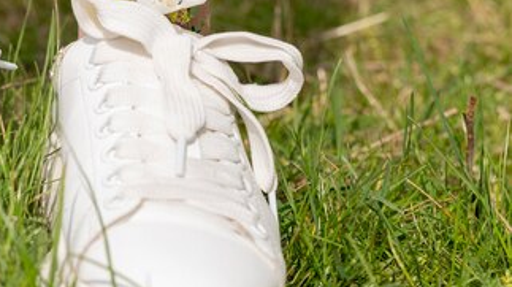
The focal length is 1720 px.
Q: Need depth of the white sneaker at (168, 195) from the camera.
A. 13 in B. 21 in C. 48 in D. 31 in
A: D. 31 in
Q: Tell me the distance from the camera to the sneaker toe cap at (183, 271).
A. 30 in B. 56 in
A: A. 30 in
Q: depth of pixel (127, 75)
A. 34 in B. 52 in C. 22 in
A: A. 34 in
